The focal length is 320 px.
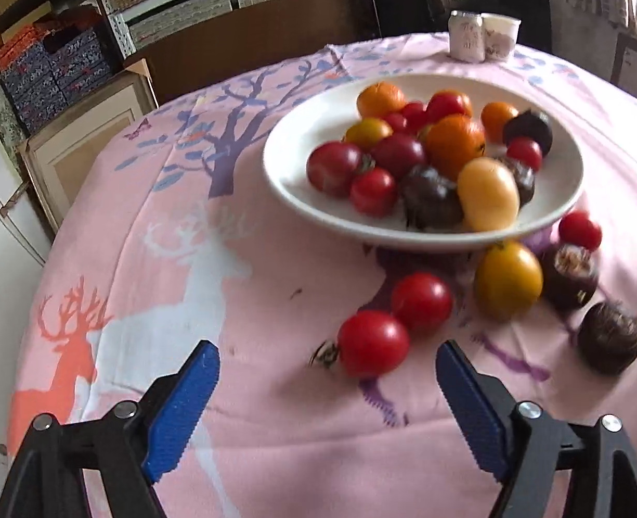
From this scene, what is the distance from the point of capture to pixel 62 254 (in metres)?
0.264

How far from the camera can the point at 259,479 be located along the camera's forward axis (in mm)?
117

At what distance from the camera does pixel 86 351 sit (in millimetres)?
178

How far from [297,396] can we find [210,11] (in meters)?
1.285

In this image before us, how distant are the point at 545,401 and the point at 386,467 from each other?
82 millimetres

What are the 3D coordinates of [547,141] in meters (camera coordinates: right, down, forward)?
(0.176, -0.091, 0.188)

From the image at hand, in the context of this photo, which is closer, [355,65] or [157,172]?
[157,172]

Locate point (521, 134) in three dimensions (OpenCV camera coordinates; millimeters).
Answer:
(153, -95, 194)

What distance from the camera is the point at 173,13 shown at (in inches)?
32.67

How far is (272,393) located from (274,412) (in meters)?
0.010

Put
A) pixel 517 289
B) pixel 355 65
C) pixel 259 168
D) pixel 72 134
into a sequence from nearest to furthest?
pixel 517 289
pixel 259 168
pixel 355 65
pixel 72 134

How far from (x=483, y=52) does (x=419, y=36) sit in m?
0.223

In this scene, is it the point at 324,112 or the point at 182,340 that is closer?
the point at 182,340

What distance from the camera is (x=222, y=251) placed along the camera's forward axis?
0.723 ft

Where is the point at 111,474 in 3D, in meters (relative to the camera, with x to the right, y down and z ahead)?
(-0.044, 0.045, 0.046)

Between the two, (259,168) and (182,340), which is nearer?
(182,340)

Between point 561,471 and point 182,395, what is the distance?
0.158m

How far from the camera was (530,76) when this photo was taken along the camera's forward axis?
1.184 ft

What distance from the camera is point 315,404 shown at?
0.461 ft

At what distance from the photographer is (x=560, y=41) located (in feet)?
3.178

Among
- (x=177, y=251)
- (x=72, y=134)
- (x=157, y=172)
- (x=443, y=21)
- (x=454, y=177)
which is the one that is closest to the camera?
(x=454, y=177)

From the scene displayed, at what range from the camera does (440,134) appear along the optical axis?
19.0cm

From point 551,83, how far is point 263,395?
544 mm
